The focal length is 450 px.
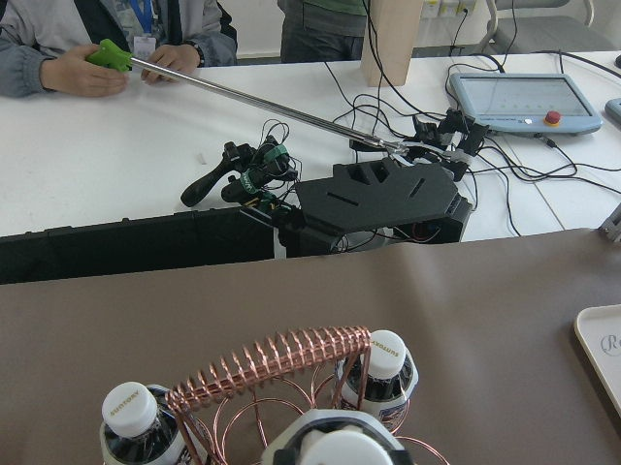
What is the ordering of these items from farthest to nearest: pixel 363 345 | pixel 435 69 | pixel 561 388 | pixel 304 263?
pixel 435 69, pixel 304 263, pixel 561 388, pixel 363 345

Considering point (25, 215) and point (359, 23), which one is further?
point (359, 23)

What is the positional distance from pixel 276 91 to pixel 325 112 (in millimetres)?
136

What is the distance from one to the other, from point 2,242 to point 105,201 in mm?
254

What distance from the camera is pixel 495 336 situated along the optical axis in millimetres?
556

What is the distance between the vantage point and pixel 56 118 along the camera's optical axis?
94.9cm

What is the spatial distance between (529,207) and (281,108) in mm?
514

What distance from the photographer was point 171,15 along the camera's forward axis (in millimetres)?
1069

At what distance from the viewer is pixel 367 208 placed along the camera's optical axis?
64.6 centimetres

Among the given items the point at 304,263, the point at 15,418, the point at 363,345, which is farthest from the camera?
the point at 304,263

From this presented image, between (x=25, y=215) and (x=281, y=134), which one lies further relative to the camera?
(x=281, y=134)

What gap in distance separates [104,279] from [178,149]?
0.386m

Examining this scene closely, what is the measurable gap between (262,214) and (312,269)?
0.350ft

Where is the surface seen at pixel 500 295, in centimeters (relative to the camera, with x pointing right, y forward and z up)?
(24.9, 59.5, -8.0)

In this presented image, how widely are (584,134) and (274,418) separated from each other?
0.913 meters

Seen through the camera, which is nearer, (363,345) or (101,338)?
(363,345)

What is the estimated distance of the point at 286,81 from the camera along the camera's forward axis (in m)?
1.068

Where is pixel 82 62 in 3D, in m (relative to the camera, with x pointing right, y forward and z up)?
(-0.472, 0.933, 0.358)

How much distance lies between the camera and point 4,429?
0.467m

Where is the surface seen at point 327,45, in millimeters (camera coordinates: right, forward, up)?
(47, 1284, 542)

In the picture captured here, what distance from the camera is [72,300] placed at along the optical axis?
22.30 inches

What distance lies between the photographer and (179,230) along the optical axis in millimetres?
611

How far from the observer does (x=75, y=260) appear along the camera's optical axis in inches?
23.97
